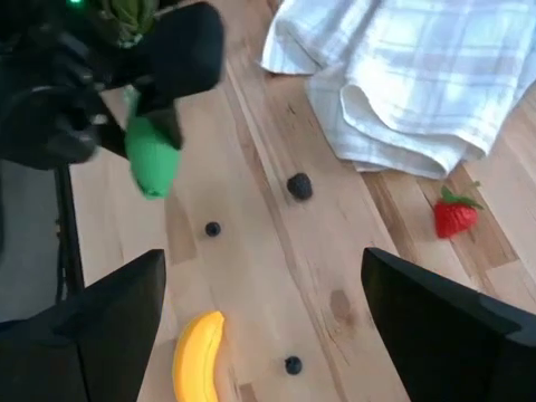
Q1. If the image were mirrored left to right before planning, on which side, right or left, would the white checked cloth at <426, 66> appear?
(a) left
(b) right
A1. a

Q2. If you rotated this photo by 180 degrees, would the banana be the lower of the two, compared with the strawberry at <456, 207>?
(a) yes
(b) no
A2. b

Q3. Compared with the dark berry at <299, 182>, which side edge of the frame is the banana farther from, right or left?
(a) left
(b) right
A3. b

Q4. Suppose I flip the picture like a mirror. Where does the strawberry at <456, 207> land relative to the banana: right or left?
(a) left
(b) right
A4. a

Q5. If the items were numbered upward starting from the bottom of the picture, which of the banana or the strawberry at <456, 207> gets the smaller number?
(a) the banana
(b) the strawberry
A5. a

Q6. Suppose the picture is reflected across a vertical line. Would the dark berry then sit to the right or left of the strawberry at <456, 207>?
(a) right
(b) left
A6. a

